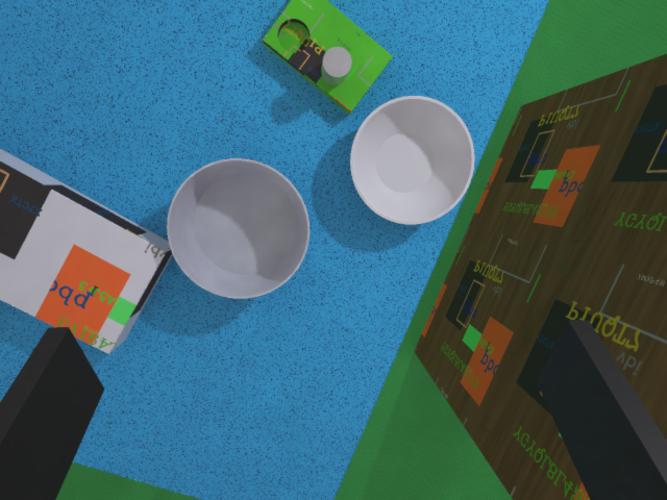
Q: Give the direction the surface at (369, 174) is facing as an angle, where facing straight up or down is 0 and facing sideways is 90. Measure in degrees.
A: 35 deg
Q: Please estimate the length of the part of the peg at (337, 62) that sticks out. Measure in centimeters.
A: 2.7 cm
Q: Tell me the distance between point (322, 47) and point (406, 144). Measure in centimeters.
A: 10.9 cm
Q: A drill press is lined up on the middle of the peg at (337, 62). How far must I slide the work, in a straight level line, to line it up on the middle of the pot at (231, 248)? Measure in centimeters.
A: 15.3 cm
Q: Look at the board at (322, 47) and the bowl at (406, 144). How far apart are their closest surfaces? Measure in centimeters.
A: 1.7 cm
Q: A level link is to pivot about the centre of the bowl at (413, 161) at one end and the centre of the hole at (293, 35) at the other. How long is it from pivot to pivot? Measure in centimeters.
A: 14.3 cm
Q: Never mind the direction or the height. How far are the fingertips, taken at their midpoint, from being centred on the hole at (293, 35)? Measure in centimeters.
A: 15.9 cm
